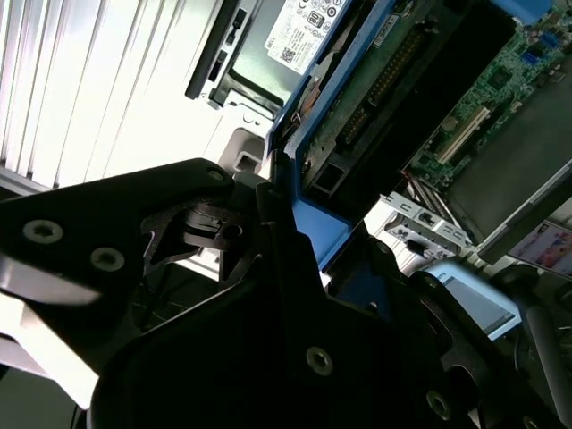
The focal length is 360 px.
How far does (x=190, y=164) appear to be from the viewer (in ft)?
0.35

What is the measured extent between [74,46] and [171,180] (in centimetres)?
46.0

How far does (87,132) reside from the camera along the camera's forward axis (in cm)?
49.8

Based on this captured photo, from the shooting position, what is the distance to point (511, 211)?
359mm

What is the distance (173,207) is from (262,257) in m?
0.03

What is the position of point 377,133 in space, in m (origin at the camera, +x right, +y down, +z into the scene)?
(0.032, -0.027, 0.121)

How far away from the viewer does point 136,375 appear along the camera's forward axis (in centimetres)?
5.7

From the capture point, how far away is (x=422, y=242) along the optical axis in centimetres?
41.8

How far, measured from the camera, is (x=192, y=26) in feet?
1.39

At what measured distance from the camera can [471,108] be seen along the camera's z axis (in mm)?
444

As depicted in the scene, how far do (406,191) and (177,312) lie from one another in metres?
1.62

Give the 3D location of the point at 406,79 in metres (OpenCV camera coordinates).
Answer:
(0.039, -0.043, 0.113)

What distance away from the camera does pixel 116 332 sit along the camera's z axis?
0.07 metres

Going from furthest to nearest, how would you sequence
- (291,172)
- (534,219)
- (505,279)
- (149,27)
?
(505,279) → (149,27) → (534,219) → (291,172)

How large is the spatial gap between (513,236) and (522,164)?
85 mm

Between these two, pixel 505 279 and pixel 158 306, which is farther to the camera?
pixel 158 306

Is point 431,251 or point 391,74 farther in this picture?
point 431,251

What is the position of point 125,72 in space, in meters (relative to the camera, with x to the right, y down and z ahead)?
(-0.204, -0.181, 0.453)

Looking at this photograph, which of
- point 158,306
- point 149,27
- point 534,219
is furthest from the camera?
point 158,306

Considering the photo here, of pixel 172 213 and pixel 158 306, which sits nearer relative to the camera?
pixel 172 213

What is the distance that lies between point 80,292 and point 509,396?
10.3 cm

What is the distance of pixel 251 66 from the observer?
295mm

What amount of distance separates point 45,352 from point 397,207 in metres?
0.32
